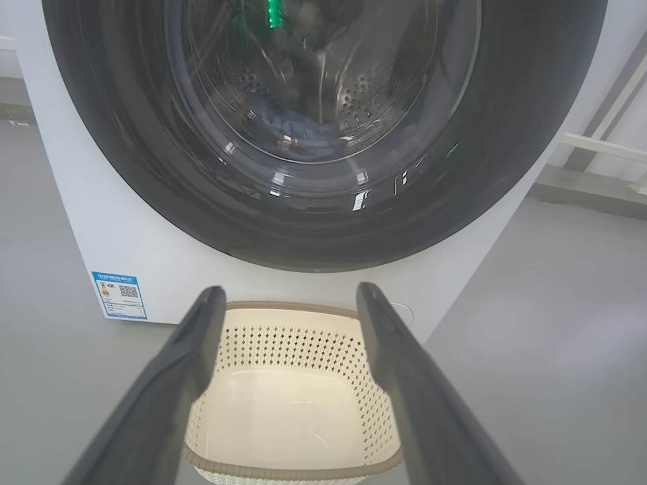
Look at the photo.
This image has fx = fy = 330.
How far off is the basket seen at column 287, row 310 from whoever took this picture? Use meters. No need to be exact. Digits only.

0.48

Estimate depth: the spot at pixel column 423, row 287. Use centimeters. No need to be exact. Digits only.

52

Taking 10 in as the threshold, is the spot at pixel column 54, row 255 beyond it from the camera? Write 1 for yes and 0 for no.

1

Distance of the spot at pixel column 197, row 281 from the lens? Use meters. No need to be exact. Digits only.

0.47

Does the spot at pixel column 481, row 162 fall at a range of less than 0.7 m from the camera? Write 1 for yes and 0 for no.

1

